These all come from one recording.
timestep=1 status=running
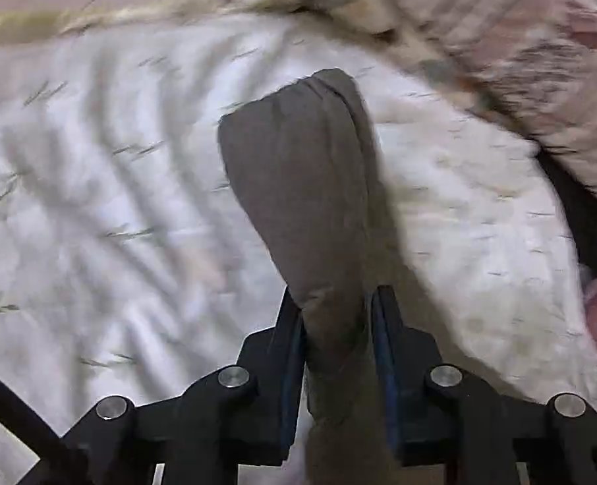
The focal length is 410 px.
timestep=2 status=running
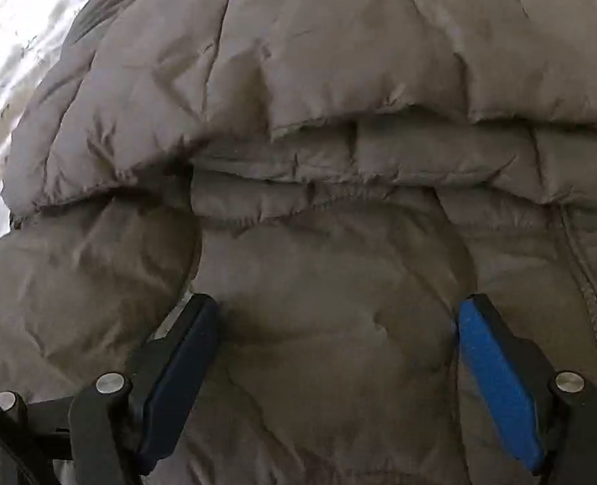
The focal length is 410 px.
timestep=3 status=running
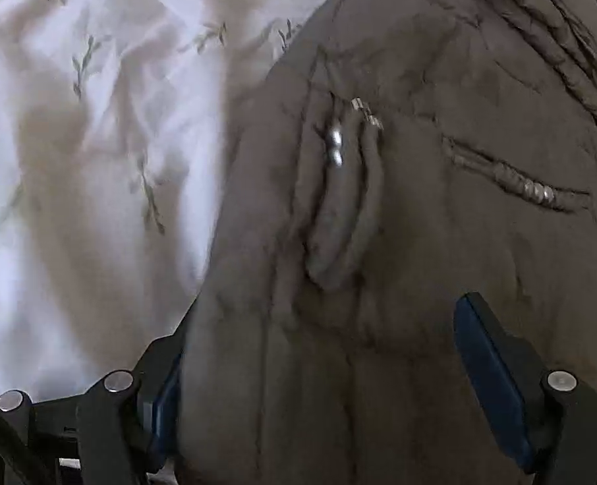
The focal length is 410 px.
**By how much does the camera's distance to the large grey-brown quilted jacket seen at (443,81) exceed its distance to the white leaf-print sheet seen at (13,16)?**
About 6.9 centimeters

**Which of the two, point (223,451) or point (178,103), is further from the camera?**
Point (178,103)

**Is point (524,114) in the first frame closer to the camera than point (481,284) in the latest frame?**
No

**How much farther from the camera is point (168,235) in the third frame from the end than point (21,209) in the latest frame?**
8.5 centimeters

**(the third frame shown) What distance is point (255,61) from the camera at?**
About 15.8 centimeters

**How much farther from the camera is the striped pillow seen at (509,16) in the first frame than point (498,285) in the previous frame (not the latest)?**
17.0 centimeters

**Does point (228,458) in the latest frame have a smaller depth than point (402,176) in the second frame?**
Yes

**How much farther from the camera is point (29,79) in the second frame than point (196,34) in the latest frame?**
10.5 centimeters

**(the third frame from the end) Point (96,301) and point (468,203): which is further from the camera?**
Point (468,203)

